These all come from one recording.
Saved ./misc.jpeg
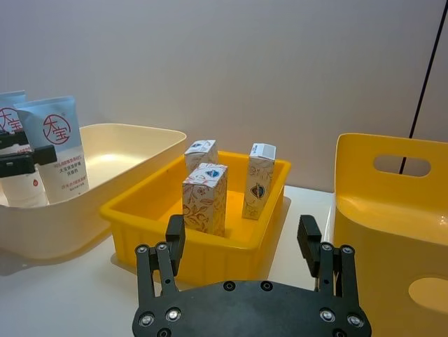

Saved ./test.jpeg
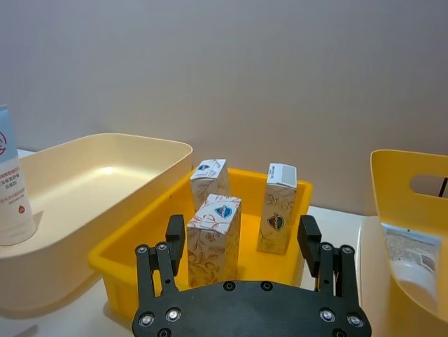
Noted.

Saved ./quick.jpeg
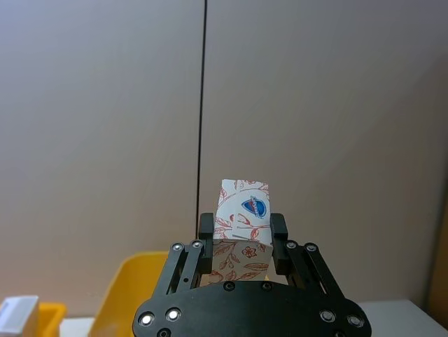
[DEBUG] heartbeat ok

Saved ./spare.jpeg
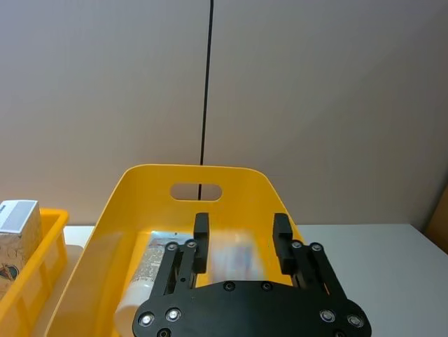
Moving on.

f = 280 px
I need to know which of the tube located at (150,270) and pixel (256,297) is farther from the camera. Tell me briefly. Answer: The tube located at (150,270) is more distant.
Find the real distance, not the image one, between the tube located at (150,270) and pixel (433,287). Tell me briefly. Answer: Approximately 41.1 centimeters.
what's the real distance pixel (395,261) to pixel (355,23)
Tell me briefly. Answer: 36.9 centimeters
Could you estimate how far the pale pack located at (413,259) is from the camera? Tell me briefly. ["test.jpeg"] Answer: Depth: 27.9 centimeters.
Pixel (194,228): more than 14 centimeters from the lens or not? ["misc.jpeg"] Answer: yes
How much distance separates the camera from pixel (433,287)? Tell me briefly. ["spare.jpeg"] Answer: Roughly 40.6 centimeters from the viewpoint.
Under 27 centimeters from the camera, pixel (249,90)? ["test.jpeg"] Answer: no
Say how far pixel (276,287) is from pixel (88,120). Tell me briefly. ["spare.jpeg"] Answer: Estimated: 35.2 centimeters.
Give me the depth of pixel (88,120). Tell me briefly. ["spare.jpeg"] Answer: Around 37.6 centimeters.
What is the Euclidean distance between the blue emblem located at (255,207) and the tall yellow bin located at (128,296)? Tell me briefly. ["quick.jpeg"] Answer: Estimated: 31.9 centimeters.
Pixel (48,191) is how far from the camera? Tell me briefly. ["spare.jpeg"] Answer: That's 41.5 centimeters.
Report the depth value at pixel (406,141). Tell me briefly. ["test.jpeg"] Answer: Approximately 38.3 centimeters.
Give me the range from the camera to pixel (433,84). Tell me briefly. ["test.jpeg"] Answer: It's 34.7 centimeters away.
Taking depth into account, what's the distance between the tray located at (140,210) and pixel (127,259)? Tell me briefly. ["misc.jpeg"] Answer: They're about 6.7 centimeters apart.
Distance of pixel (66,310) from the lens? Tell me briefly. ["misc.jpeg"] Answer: The camera is 26.5 centimeters from pixel (66,310).
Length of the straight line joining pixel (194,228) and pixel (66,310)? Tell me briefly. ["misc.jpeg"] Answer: I'd say 14.6 centimeters.
